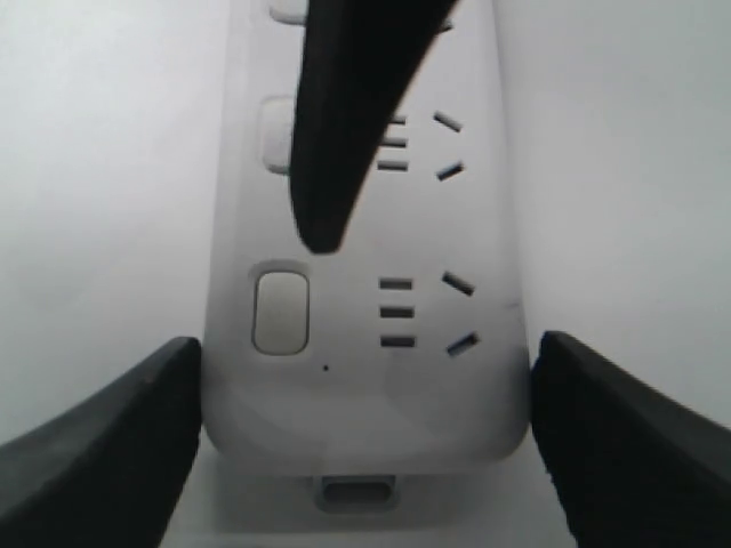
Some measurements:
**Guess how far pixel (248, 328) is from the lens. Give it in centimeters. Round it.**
It's about 12 cm away.

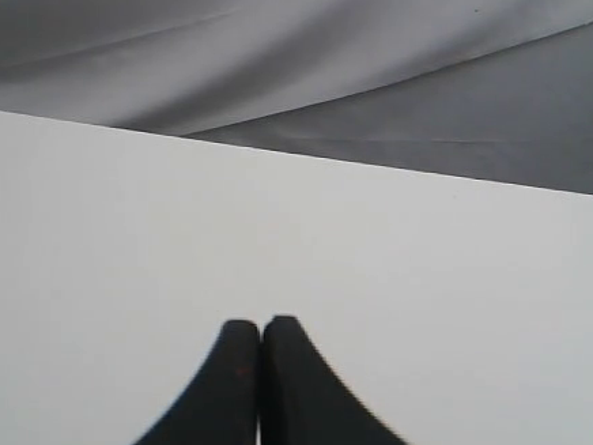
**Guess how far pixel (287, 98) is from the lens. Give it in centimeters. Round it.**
It's about 119 cm away.

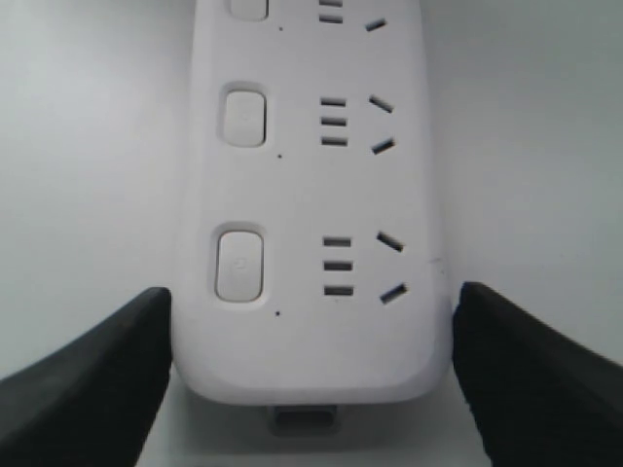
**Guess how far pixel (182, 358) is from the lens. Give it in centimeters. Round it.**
It's about 8 cm away.

